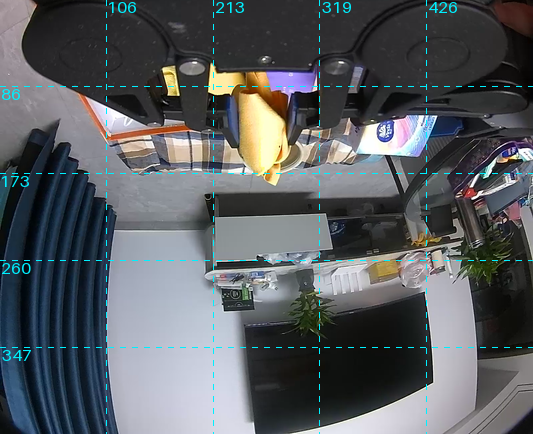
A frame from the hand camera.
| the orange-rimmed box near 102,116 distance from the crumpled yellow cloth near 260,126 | 33.7cm |
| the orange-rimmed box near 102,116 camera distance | 31.2cm |
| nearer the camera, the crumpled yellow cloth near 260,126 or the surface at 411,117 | the crumpled yellow cloth near 260,126 |
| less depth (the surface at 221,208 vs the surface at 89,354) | the surface at 89,354 |
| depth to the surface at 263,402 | 116.5cm |
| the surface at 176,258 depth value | 161.6cm |
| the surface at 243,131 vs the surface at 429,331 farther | the surface at 429,331 |
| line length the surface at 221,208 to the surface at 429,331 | 190.4cm |
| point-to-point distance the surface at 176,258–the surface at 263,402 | 114.2cm |
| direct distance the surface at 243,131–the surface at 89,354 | 150.8cm |
